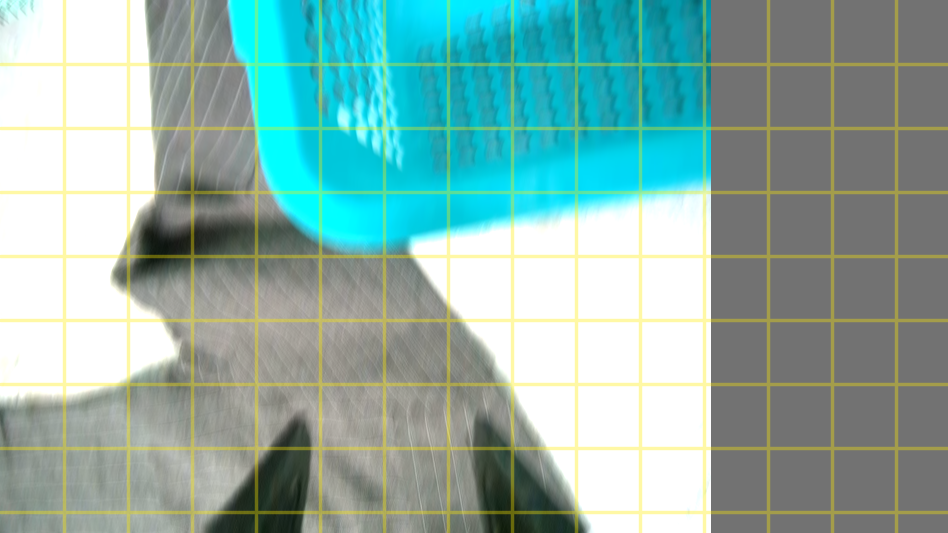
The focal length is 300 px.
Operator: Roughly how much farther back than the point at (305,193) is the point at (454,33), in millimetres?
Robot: 76 mm.
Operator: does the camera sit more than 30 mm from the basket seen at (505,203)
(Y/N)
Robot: Y.
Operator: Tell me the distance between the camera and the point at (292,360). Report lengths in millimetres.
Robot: 205 mm.
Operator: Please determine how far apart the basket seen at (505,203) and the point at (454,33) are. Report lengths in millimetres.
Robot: 143 mm.
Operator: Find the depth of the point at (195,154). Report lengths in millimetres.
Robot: 219 mm.
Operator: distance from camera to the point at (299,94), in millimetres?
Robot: 93 mm.
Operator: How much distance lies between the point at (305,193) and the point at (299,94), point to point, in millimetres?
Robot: 30 mm.
